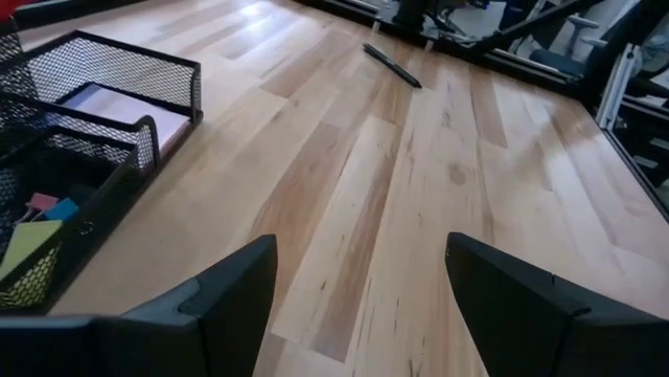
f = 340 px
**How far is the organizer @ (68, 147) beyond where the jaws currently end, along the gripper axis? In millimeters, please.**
Around 129 mm to go.

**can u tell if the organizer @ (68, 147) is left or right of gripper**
Left, judging by the image.

